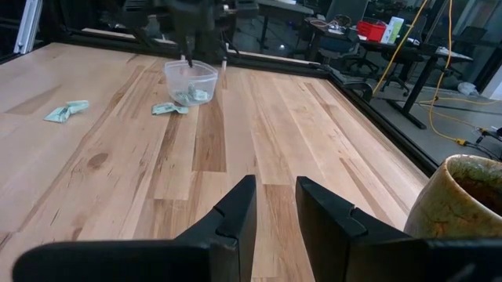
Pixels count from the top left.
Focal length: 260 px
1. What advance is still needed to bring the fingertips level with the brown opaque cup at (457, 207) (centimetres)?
Approximately 5.6 cm
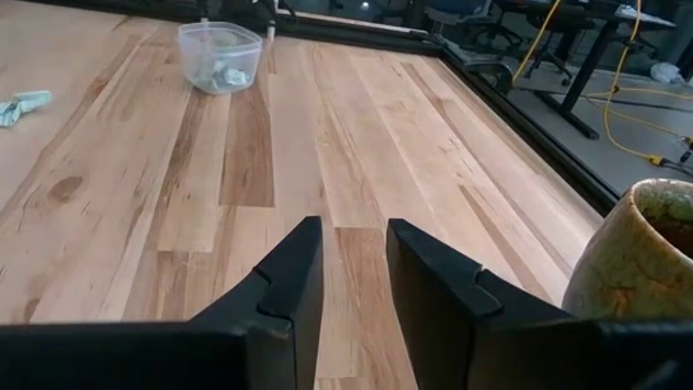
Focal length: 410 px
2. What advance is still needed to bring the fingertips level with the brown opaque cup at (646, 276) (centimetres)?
Approximately 5.6 cm
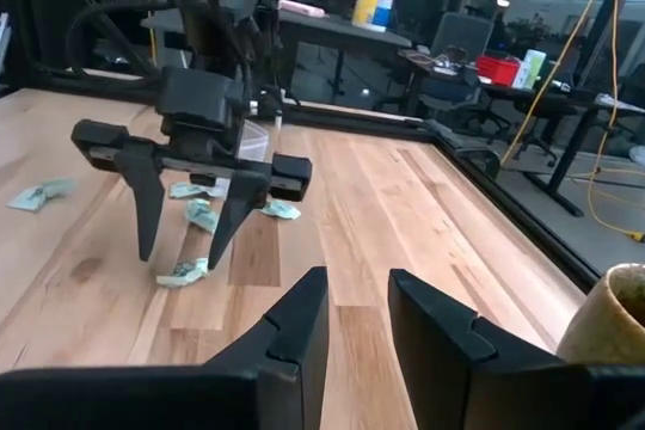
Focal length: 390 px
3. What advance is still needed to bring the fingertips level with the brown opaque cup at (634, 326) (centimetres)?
Approximately 5.4 cm
